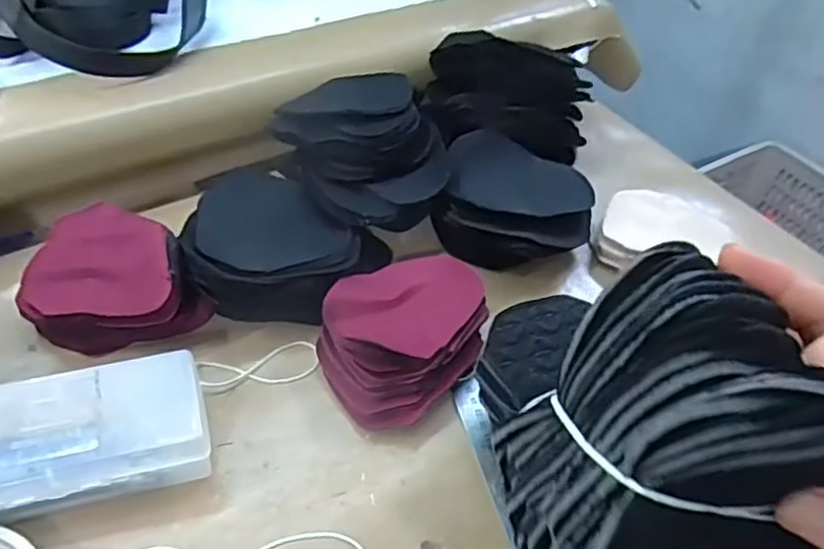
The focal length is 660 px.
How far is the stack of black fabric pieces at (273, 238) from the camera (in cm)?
47.8
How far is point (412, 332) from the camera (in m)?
0.43
